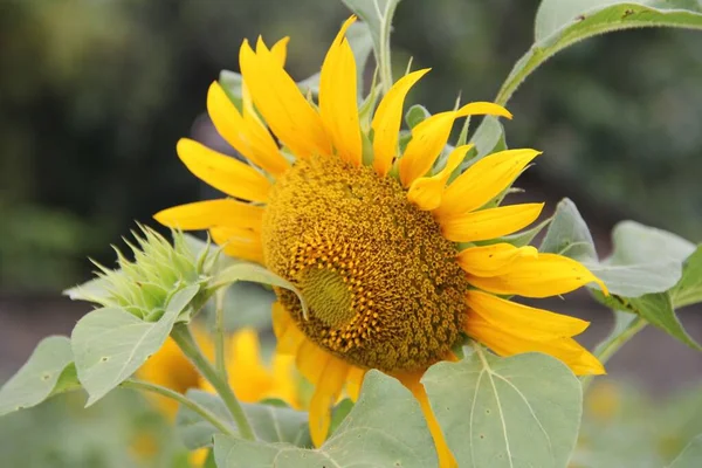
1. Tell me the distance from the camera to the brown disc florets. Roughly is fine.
23 inches
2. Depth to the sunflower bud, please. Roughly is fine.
23 inches
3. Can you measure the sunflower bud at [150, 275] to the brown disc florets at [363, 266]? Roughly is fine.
3 inches
